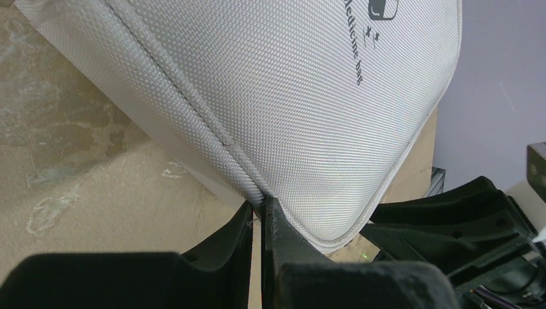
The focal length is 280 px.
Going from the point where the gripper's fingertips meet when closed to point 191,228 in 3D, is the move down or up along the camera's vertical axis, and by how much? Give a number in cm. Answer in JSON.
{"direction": "down", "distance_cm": 3.1}

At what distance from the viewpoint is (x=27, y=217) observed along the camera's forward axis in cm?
14.5

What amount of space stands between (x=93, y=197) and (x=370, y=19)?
0.631 ft

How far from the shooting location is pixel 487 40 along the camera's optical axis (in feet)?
1.557

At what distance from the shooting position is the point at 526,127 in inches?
19.49

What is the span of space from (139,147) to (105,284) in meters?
0.160

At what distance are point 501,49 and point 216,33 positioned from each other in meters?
0.561

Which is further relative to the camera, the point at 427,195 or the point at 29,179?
the point at 427,195

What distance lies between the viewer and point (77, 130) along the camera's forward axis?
0.493ft

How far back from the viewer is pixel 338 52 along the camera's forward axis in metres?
0.146

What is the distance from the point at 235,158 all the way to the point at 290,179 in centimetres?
3.7

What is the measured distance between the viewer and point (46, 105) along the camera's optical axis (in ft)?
0.457

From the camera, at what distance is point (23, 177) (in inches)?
5.51

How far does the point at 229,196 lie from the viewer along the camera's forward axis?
16.4 cm

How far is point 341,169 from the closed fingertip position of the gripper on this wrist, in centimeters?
5.8

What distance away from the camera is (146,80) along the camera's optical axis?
0.322ft

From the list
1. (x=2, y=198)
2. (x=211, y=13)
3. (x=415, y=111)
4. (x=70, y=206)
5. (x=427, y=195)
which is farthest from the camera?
(x=427, y=195)

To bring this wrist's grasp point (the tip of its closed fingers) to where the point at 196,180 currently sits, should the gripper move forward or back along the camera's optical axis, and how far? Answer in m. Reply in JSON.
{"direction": "forward", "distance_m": 0.060}

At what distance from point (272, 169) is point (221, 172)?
2.7 cm

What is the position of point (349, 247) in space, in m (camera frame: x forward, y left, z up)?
(0.424, -0.112, -0.139)

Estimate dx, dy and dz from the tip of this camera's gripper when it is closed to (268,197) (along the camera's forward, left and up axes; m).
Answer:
(-0.005, -0.003, 0.004)

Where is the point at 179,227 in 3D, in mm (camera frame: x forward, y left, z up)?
(210, 74, -54)

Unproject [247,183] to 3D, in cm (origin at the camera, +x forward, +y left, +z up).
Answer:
(13.5, 1.4, -1.3)

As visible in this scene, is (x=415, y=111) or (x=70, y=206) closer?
(x=70, y=206)

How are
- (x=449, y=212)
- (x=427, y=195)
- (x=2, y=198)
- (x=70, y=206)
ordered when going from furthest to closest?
(x=427, y=195), (x=449, y=212), (x=70, y=206), (x=2, y=198)

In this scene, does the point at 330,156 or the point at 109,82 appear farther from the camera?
the point at 330,156

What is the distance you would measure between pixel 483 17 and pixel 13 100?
2.021 feet
